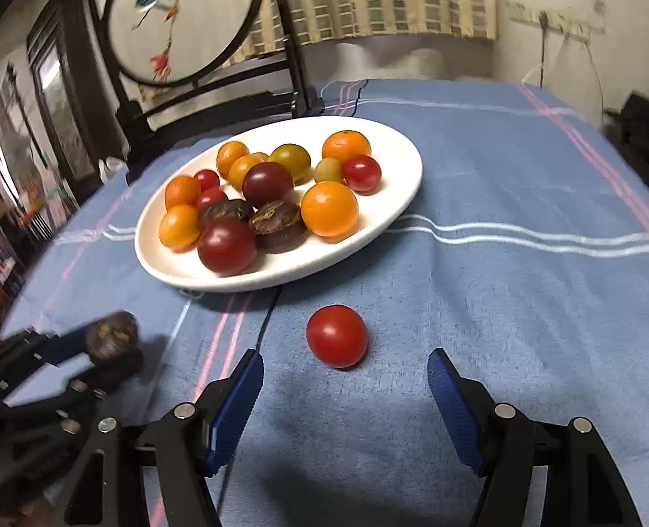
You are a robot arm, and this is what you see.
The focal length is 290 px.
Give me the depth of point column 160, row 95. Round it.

Approximately 106 cm.

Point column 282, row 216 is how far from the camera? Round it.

Approximately 19 cm.

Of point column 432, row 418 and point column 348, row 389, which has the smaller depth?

Point column 432, row 418.

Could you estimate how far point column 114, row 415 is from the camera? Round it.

Approximately 14 cm.

